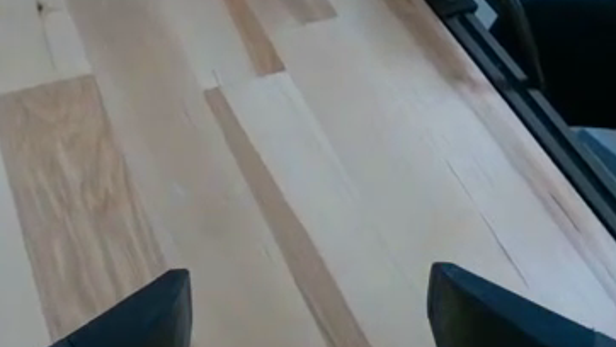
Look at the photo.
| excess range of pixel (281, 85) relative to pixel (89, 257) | 0.065 m |
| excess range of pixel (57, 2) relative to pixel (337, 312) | 0.057 m |
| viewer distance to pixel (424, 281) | 0.228 m |
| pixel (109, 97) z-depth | 0.245 m |
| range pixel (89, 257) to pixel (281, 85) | 0.121 m |
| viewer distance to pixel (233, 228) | 0.222 m |
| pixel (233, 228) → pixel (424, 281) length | 0.080 m |
